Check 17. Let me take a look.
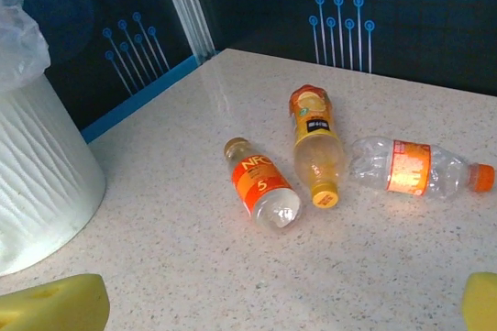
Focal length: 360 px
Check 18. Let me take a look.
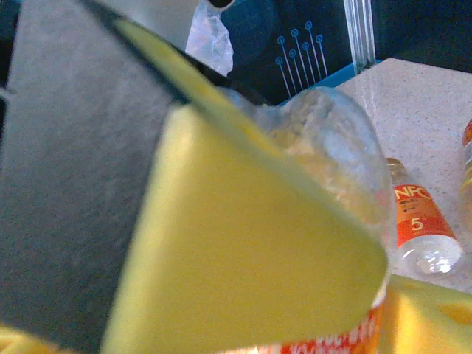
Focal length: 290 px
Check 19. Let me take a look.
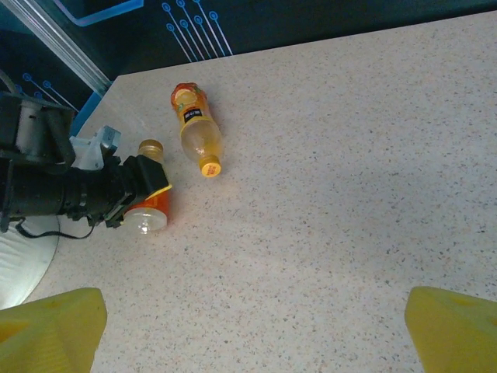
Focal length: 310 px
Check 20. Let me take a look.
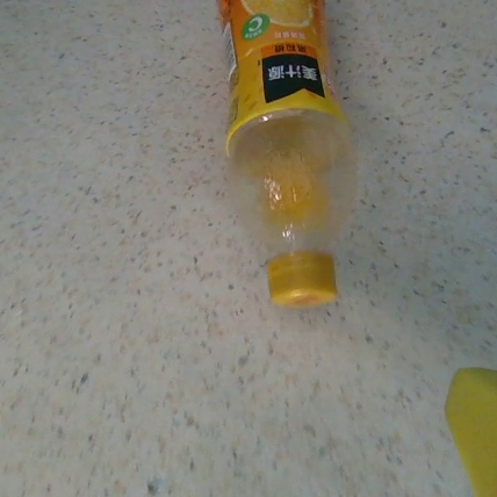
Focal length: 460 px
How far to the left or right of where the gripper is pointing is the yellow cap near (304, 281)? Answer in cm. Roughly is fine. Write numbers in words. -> Right four centimetres.
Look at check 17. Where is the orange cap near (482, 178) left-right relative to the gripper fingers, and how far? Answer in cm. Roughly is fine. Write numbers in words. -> Right twenty-two centimetres.
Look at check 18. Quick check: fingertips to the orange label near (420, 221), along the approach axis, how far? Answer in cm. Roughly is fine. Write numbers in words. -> Sixteen centimetres.
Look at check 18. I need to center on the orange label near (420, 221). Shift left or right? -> Right.
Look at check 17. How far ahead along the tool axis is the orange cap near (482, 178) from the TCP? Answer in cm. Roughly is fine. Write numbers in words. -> Twenty-seven centimetres.
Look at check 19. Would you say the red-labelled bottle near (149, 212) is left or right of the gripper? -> Left.
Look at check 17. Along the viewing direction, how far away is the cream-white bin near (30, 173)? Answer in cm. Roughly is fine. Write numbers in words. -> Forty-one centimetres.
